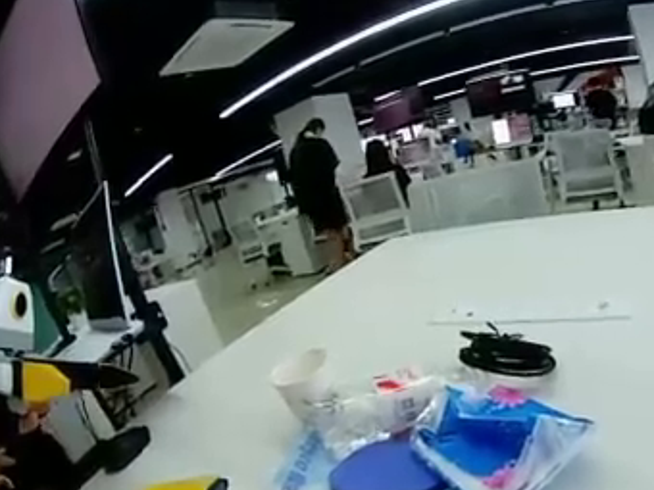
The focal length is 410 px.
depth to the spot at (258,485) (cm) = 36.6
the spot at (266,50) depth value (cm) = 426.3
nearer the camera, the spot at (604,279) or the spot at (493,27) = spot at (604,279)
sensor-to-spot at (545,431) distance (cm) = 20.8
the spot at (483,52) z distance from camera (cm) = 505.8
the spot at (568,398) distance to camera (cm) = 31.0
